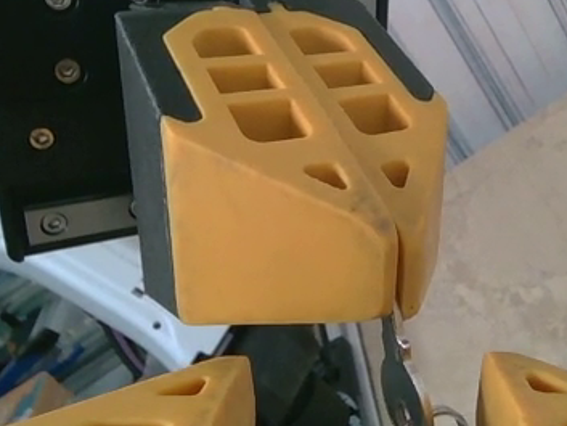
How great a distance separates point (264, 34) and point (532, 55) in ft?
2.22

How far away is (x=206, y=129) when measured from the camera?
0.10m

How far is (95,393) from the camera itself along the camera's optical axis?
0.86 meters

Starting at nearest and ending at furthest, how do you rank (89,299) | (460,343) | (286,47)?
1. (286,47)
2. (89,299)
3. (460,343)

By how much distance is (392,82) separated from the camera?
0.370ft

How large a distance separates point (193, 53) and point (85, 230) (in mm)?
66

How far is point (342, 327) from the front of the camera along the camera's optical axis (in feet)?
2.07

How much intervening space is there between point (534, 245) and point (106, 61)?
0.48 metres

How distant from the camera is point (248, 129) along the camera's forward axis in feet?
0.34

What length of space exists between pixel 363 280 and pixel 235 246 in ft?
0.07

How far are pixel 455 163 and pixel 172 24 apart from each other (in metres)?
0.70

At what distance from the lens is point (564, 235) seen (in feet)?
1.73

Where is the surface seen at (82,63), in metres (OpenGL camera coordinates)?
(-0.042, 0.032, -0.137)

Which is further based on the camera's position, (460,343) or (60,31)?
(460,343)

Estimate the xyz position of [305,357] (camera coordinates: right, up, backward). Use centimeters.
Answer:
(1.8, -10.5, -47.6)

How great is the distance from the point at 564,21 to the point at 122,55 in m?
0.70

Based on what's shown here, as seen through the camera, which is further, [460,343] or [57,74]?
[460,343]

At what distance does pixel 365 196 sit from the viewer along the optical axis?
0.292 ft

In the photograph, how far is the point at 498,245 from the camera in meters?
0.57

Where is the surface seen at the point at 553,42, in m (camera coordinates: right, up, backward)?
(0.317, 0.200, -0.699)

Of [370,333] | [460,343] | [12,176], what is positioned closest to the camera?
[12,176]

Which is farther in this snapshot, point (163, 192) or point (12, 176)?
point (12, 176)

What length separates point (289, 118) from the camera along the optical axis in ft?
0.34
